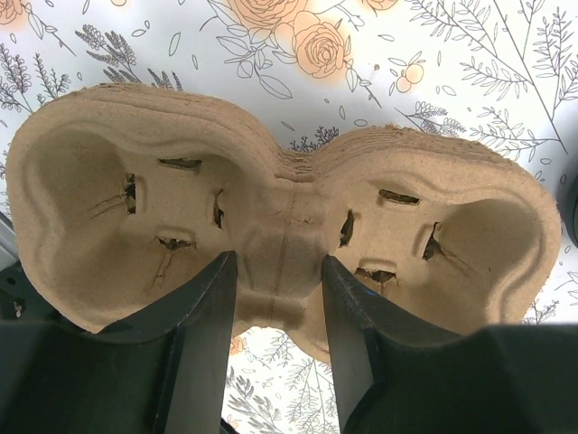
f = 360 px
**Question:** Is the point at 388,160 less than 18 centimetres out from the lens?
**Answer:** Yes.

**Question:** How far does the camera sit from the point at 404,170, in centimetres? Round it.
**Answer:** Around 13 centimetres.

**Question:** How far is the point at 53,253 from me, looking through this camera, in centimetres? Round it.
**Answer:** It's roughly 14 centimetres from the lens.

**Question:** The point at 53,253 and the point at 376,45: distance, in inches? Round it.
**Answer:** 7 inches

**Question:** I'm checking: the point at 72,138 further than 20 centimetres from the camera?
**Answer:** No.

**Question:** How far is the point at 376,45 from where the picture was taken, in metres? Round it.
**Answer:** 0.19 metres from the camera.

